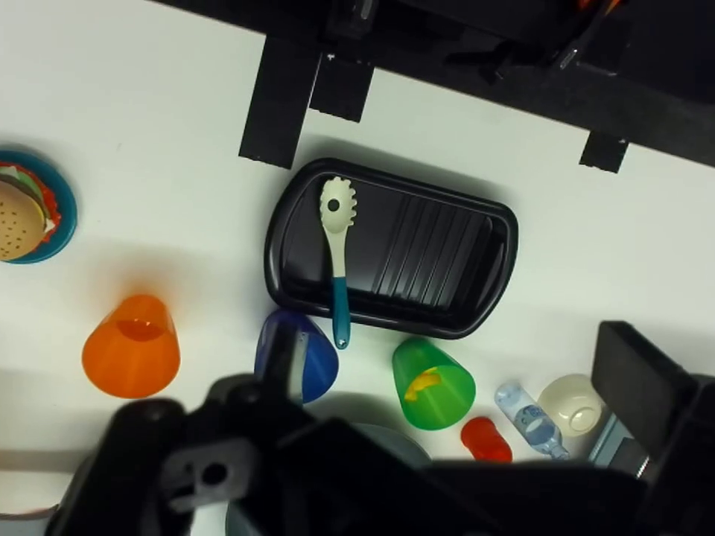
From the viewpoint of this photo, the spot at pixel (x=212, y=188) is 50 cm away.
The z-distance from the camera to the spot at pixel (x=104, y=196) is 48 cm.
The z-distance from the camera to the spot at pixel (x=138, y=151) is 47 cm.
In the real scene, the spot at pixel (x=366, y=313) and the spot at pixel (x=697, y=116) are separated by 122 cm, point to point.
